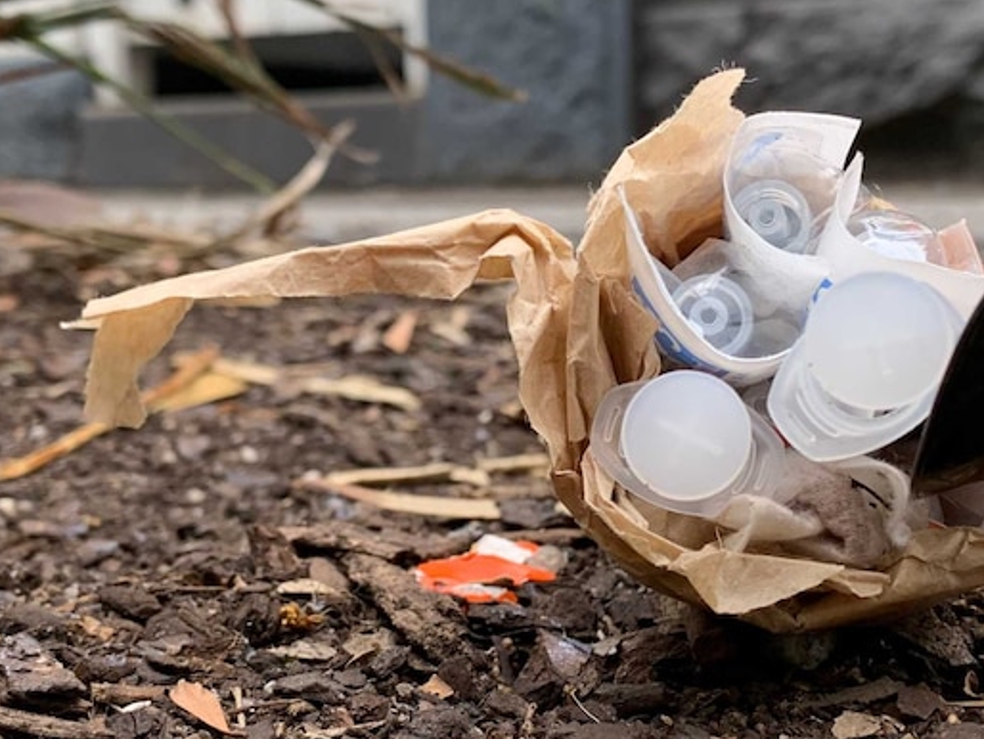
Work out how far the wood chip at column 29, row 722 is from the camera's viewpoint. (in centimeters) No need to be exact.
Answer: The camera is 36 cm from the wood chip at column 29, row 722.
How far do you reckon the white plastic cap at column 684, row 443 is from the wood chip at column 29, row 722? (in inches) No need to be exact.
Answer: Roughly 5 in in a straight line.
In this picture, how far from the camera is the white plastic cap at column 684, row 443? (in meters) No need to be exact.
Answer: 0.33 m.
